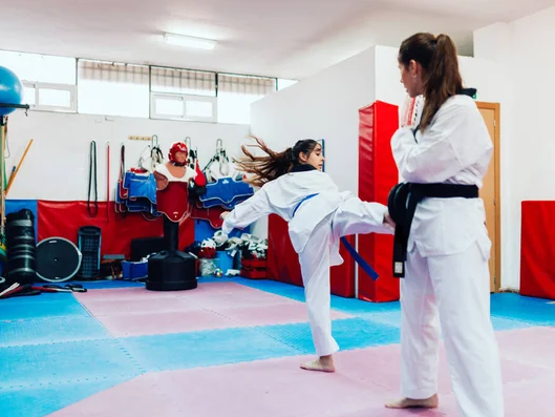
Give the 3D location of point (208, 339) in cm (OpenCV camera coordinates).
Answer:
(-53, 101, 438)

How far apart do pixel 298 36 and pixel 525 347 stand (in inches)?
216

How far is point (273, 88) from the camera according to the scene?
1061cm

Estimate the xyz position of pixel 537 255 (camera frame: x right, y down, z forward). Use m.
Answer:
(3.01, 0.55, 6.56)

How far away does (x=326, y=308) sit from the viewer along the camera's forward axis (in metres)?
3.38

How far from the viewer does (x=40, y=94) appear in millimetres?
8868

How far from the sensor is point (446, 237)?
2186 millimetres

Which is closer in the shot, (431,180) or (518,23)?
(431,180)

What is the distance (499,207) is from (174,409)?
5.42 metres

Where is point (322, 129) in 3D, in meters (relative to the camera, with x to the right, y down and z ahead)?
(0.58, -1.02, 7.38)

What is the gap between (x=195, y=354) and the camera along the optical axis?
12.8 feet

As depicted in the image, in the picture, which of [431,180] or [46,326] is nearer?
[431,180]

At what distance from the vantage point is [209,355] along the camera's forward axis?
3.88 meters

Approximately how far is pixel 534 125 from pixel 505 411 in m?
4.95

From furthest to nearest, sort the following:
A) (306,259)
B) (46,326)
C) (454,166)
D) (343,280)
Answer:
(343,280), (46,326), (306,259), (454,166)

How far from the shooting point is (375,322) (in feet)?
16.5

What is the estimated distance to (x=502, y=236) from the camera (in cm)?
707

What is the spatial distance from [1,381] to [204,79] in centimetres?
755

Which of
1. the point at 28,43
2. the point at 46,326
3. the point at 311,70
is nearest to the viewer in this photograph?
the point at 46,326

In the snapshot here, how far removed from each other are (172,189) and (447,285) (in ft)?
18.1

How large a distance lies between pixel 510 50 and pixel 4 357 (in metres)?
6.54

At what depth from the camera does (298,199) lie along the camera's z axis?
365 cm

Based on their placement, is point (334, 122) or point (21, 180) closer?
point (334, 122)
